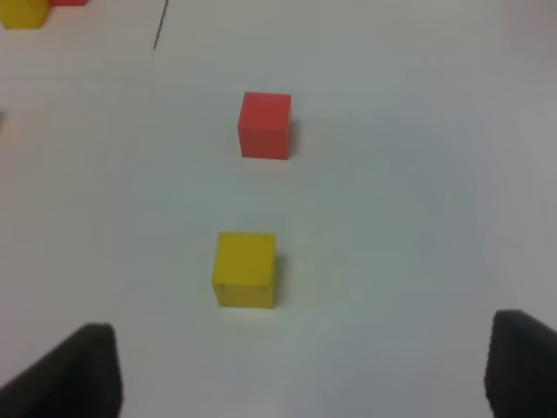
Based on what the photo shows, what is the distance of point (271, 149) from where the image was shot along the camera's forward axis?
0.46 metres

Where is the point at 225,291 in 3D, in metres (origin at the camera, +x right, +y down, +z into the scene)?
(-0.038, 0.057, 0.368)

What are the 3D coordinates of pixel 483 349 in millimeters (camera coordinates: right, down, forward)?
(140, 96, 369)

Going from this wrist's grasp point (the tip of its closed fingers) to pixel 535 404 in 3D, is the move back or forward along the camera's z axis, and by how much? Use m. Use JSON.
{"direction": "back", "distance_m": 0.021}

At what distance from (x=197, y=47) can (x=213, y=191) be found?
0.20 meters

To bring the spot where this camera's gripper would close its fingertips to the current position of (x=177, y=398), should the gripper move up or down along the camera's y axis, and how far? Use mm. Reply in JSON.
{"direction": "down", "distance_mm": 95}

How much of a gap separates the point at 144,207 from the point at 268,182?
107 mm

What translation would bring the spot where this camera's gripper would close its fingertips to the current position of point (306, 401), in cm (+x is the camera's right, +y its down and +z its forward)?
(1.5, 9.6, 23.0)

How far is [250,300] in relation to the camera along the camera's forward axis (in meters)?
0.38

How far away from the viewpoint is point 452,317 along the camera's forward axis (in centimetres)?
38.3

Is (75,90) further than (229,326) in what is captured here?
Yes

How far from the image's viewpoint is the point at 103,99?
0.52m

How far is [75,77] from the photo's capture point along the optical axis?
0.54m

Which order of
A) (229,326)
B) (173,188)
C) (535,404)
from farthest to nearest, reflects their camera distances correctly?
1. (173,188)
2. (229,326)
3. (535,404)

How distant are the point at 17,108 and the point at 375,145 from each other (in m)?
0.34

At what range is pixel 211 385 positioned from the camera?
1.172ft

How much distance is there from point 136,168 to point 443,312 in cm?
28.2

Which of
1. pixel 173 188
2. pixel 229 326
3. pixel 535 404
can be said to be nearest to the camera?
pixel 535 404

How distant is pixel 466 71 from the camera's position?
53.4 cm

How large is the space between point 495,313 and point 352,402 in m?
0.12

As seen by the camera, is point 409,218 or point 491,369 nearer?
point 491,369

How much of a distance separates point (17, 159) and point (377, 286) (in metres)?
0.33

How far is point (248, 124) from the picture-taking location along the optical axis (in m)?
0.44

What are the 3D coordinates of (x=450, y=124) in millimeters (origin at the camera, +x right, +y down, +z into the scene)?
(157, -79, 494)

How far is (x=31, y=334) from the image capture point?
1.248 ft

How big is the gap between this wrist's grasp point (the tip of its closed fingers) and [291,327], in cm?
26.6

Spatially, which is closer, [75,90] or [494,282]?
[494,282]
